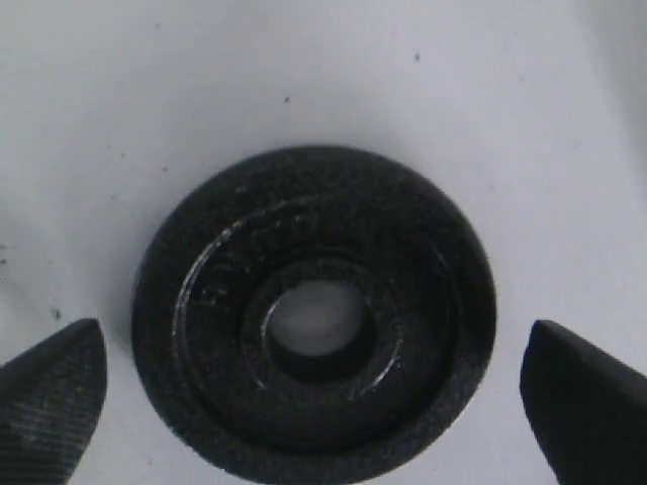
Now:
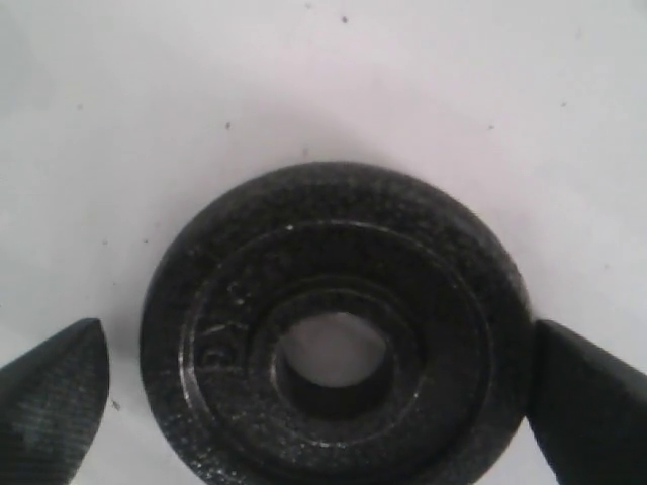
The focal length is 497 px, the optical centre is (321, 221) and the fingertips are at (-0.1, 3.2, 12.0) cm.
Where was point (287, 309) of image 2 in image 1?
[280, 277]
